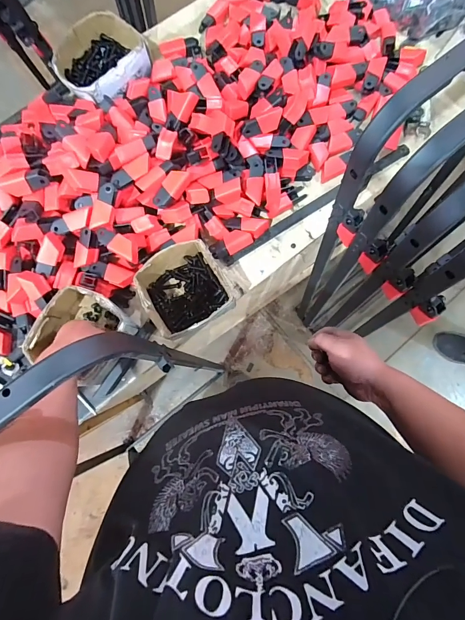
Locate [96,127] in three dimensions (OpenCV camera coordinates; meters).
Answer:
(-0.257, -0.346, 0.630)

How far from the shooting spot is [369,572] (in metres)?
0.199

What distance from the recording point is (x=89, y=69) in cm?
73.0

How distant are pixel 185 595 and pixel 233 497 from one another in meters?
0.082

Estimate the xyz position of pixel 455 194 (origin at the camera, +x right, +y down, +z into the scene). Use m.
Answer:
(0.272, -0.141, 0.400)

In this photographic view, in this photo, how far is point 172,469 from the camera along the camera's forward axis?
0.323m

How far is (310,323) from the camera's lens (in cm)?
132.7

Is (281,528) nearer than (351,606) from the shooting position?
No

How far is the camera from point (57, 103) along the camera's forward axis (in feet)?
2.256

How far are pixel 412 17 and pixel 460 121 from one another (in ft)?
2.047

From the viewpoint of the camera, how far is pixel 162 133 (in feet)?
2.059

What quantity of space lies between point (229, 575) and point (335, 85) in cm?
86.4

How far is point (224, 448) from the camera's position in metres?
0.315

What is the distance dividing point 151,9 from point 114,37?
10.4 centimetres

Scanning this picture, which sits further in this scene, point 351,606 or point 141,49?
point 141,49

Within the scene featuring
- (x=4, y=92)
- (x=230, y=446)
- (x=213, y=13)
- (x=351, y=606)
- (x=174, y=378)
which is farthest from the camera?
(x=4, y=92)

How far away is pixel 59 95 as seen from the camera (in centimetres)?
68.5

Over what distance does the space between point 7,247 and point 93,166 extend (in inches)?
8.83

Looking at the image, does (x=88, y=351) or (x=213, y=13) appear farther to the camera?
(x=213, y=13)

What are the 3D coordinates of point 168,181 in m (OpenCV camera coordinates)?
(-0.119, -0.241, 0.624)

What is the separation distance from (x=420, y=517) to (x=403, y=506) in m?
0.011

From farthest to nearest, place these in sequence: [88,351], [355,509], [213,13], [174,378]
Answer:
[174,378], [213,13], [88,351], [355,509]

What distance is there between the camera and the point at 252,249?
0.680m
